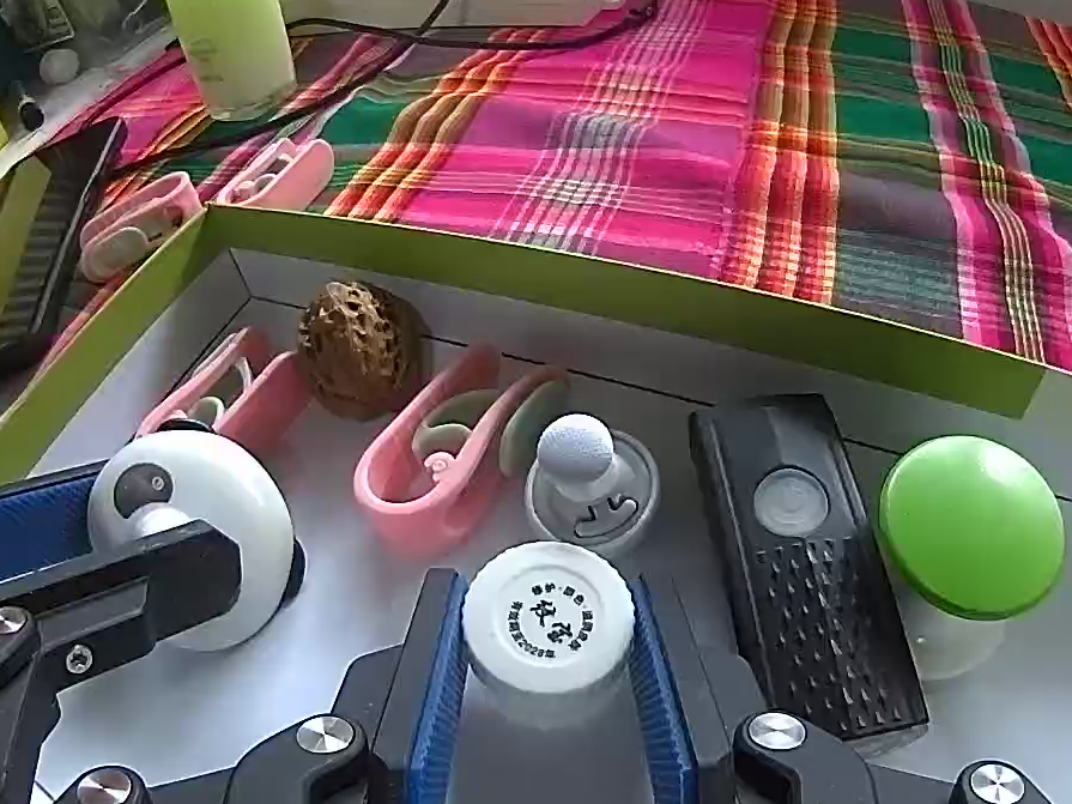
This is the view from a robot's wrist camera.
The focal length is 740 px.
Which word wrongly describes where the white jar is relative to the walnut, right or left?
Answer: left
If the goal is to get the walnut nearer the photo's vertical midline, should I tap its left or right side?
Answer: left
